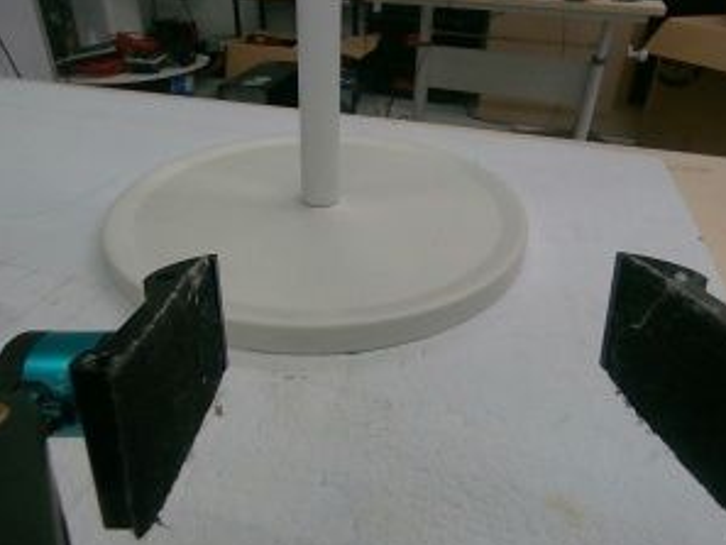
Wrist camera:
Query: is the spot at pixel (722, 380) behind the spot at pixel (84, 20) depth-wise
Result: No.
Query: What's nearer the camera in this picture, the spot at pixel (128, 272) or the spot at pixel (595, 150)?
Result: The spot at pixel (128, 272).
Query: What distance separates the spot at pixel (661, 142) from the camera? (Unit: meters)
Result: Approximately 2.03 m.
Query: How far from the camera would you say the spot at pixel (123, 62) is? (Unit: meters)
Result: Approximately 2.76 m.
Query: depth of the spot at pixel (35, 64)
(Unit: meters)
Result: Approximately 2.42 m.
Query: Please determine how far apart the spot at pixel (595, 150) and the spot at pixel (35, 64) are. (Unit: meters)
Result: Approximately 2.80 m.
